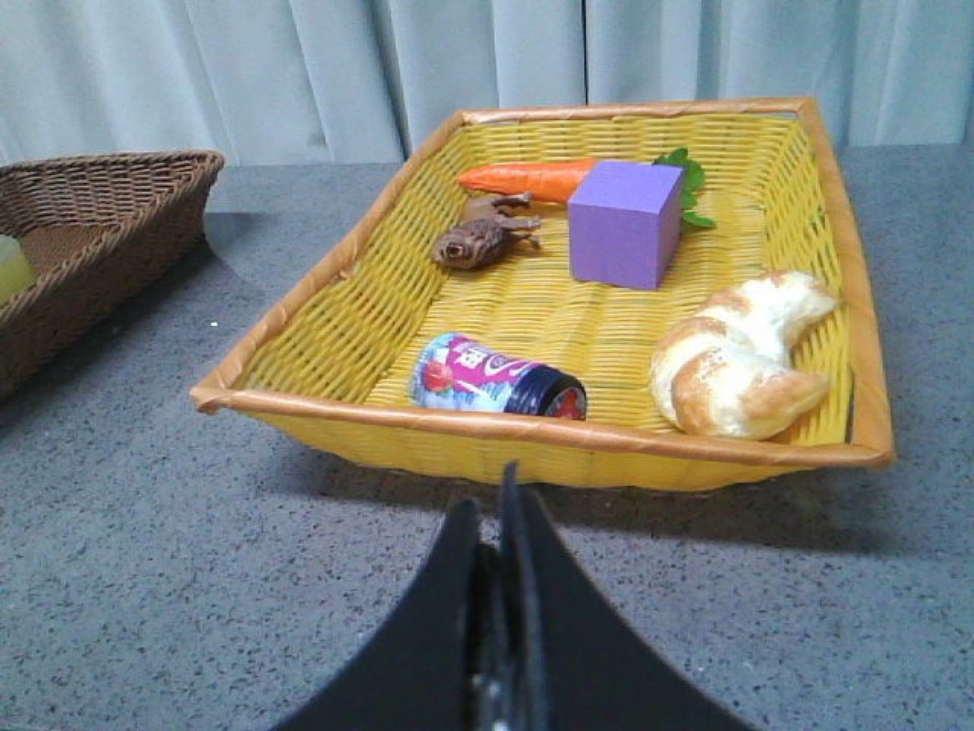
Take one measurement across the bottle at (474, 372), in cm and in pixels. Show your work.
Physical size ≈ 8.1 cm
Endpoints: (415, 368), (580, 381)
Size in pixels = √((580 - 415)² + (381 - 368)²) = 166 px
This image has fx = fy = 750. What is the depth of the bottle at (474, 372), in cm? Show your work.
Depth = focal length · physical size / size in pixels = 750 · 8.1 / 166 = 36.6 cm
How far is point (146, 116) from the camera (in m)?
0.852
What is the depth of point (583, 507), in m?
0.347
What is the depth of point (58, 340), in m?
0.503
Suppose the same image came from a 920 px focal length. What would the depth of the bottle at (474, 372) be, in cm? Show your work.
Depth = focal length · physical size / size in pixels = 920 · 8.1 / 166 = 44.9 cm
